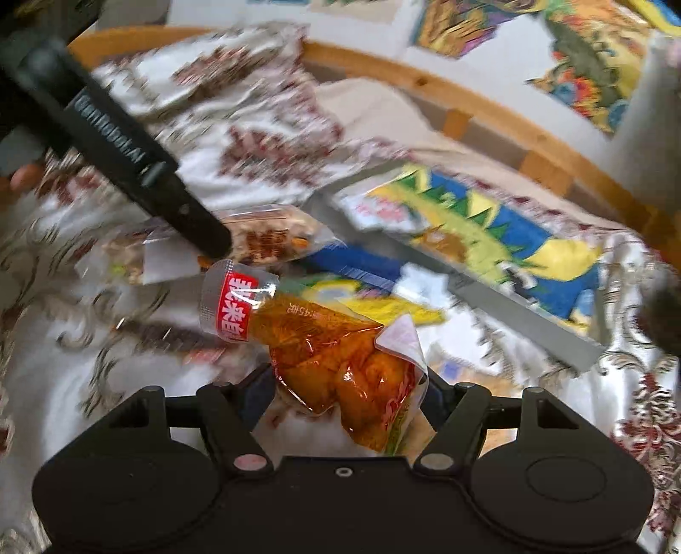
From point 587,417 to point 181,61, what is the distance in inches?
28.23

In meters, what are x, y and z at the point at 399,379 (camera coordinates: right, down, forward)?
(0.021, 0.033, 0.122)

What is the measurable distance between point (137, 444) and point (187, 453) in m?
0.013

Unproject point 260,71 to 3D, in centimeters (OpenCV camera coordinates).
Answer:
(-16.6, -44.0, 50.3)

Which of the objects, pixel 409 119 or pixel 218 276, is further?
pixel 409 119

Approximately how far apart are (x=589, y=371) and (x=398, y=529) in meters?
0.337

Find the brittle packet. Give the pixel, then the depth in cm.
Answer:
[273, 239], 17.2 cm

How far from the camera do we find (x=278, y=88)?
0.506m

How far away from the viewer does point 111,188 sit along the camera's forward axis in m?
0.242

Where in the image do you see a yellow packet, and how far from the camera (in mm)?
(383, 303), 239 mm

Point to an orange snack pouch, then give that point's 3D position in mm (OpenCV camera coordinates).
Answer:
(332,350), at (-5, 23, 132)

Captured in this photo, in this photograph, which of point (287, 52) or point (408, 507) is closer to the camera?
point (408, 507)

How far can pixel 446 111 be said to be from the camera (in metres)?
0.566

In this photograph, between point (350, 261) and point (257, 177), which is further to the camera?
point (257, 177)

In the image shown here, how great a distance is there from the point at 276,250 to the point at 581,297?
1.180ft

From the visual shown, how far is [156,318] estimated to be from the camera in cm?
20.3

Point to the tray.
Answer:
(511, 307)

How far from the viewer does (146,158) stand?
85 millimetres

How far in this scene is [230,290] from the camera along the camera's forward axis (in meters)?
0.139

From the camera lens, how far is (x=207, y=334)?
0.689ft

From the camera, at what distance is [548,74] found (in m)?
0.455

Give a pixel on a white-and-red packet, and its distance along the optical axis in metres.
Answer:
[379, 209], 0.316 metres
